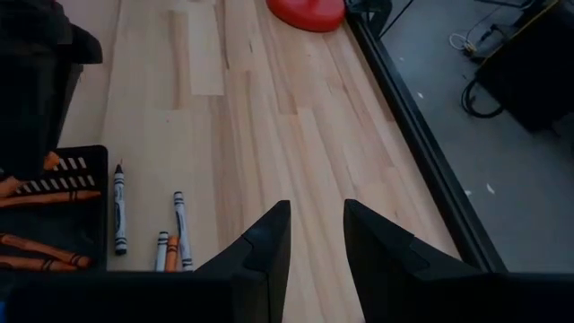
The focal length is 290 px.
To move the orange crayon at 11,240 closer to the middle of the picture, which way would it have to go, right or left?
Right.

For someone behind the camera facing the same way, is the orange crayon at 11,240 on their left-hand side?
Yes.

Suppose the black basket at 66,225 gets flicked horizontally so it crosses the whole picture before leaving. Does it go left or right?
Right.

